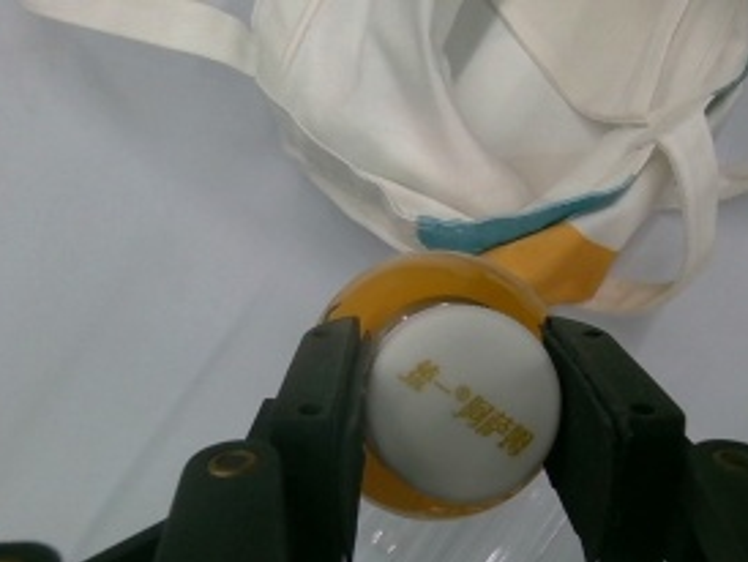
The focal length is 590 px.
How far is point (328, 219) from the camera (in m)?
0.33
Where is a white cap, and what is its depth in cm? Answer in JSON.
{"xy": [462, 383], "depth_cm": 9.1}
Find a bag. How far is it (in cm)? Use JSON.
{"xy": [498, 124], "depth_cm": 33.0}
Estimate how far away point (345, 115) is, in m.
0.28
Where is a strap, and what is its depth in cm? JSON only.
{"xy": [200, 34], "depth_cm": 25.3}
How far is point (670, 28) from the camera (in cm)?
27.1
